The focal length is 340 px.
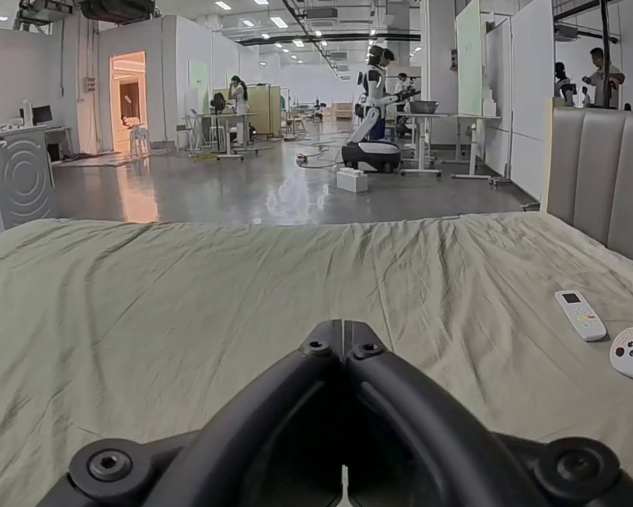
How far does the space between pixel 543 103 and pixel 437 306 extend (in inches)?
98.67

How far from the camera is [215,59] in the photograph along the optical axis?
671.6 centimetres

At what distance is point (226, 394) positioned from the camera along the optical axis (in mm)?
427

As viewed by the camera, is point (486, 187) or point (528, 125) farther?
point (486, 187)

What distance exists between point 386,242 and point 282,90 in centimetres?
674.2

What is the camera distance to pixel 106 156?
609.7 centimetres

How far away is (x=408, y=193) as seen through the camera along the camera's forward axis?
313.3cm

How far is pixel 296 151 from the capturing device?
225.54 inches

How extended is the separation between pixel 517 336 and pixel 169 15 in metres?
8.045

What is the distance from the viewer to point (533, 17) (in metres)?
1.945

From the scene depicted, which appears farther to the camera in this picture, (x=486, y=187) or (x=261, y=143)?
(x=261, y=143)

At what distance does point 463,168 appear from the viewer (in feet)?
13.175

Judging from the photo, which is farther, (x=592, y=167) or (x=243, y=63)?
(x=243, y=63)

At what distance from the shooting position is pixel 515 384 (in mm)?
390

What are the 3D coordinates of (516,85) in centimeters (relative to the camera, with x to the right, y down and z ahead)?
(194.2, -155.0, 261.2)

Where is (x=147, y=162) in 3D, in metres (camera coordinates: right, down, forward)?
(-3.070, -1.497, 5.521)

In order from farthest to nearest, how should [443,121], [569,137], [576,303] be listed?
[443,121], [569,137], [576,303]

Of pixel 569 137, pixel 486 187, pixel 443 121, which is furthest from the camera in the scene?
pixel 443 121

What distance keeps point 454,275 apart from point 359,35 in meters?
7.265

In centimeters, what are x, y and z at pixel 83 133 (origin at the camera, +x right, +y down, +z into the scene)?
(-520.3, -231.0, 607.3)

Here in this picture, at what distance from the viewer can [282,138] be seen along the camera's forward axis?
6738mm

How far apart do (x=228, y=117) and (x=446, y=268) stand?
600.4 cm

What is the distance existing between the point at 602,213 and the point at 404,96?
3.586 m
